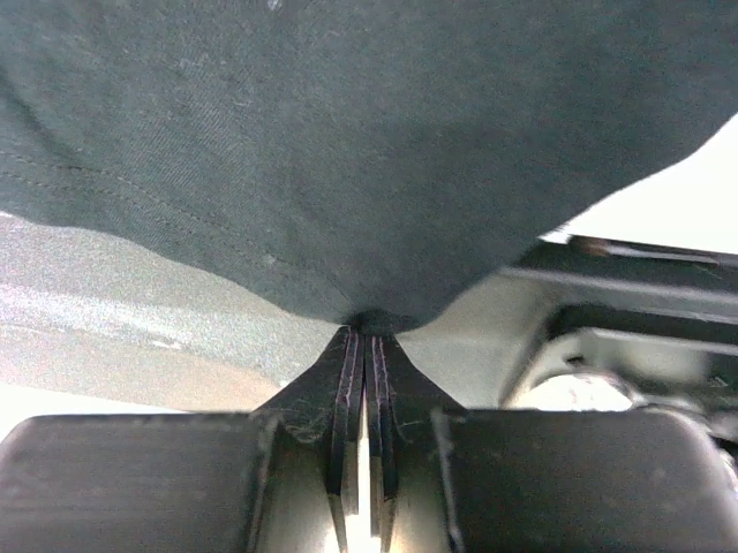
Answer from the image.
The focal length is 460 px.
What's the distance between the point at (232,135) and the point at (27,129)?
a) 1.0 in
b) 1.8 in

b

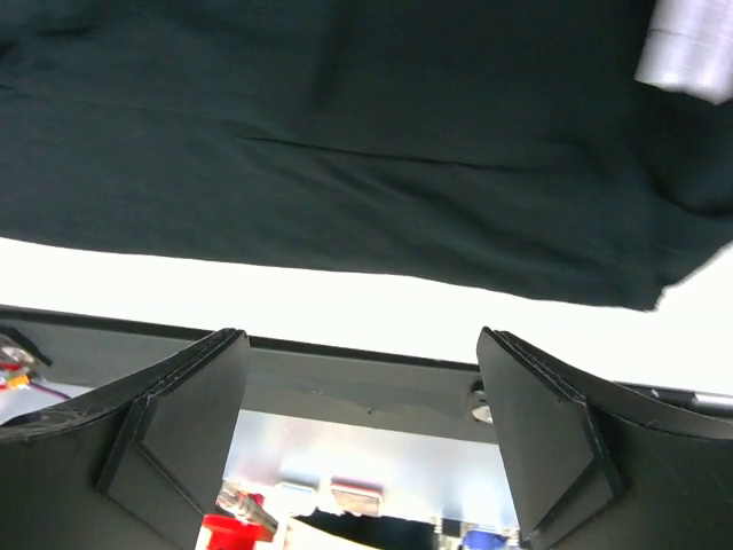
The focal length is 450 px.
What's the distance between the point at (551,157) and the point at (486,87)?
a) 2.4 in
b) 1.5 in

b

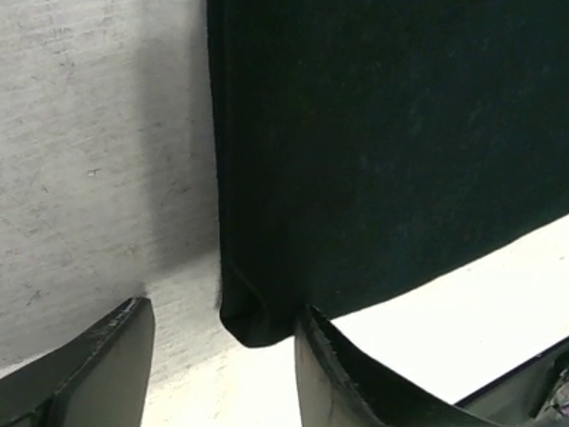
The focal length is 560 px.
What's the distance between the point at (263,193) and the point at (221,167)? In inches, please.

0.5 in

